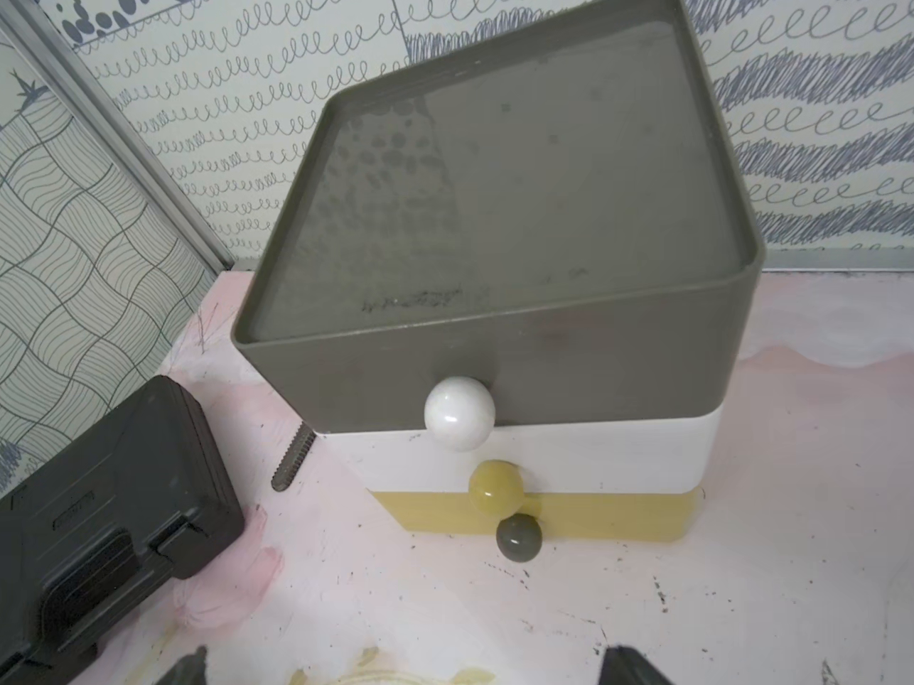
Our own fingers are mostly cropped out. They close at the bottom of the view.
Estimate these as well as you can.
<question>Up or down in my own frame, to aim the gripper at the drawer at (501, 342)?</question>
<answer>up</answer>
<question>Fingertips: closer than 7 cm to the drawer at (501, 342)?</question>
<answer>no</answer>
